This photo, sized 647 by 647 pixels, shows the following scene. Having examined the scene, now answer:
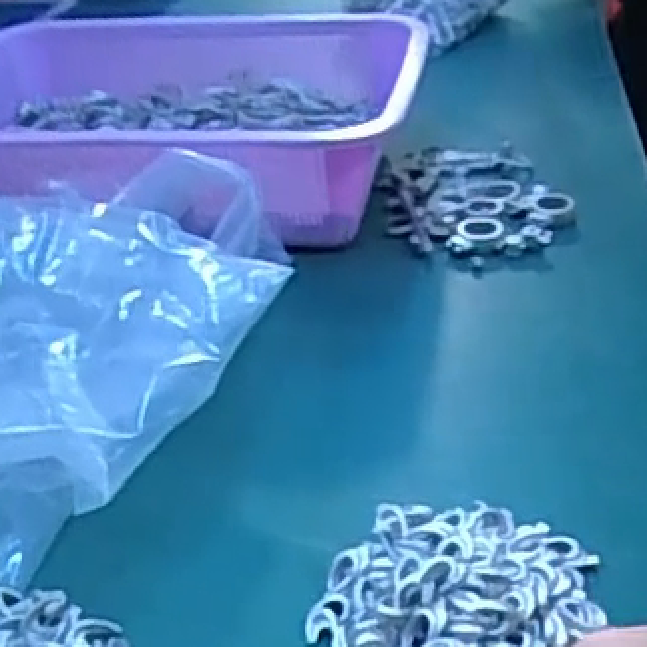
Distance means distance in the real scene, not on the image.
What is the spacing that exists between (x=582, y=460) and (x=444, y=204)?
9.87 inches

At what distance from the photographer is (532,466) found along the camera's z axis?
46.8 cm

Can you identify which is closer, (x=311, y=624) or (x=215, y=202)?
(x=311, y=624)

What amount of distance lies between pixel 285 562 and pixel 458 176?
0.36 m

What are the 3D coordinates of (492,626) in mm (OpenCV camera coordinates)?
(55, 99, 371)

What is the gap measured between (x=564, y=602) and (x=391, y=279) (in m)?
0.26

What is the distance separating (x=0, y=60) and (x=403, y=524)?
502 millimetres

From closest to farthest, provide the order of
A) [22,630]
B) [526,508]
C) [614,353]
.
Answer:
[22,630] → [526,508] → [614,353]

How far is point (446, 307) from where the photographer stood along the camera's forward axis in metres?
0.60

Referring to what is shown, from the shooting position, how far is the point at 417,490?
0.46 m

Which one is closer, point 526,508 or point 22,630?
point 22,630

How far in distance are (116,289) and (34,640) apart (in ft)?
0.56

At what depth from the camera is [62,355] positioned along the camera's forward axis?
1.543 feet

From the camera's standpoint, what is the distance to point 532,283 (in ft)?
2.01

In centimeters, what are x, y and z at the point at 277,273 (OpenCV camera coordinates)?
(-2.1, -2.2, 51.8)

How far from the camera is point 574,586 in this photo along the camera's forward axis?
1.314 feet

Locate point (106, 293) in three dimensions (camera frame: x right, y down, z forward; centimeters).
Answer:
(-9.7, -1.3, 51.1)

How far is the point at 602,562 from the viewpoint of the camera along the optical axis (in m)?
0.42

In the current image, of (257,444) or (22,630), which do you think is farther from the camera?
(257,444)

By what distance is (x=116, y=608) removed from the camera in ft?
1.35

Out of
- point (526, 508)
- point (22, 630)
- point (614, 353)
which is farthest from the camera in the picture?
point (614, 353)

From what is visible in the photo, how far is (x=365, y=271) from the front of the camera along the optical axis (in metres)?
0.63

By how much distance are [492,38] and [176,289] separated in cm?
55.8
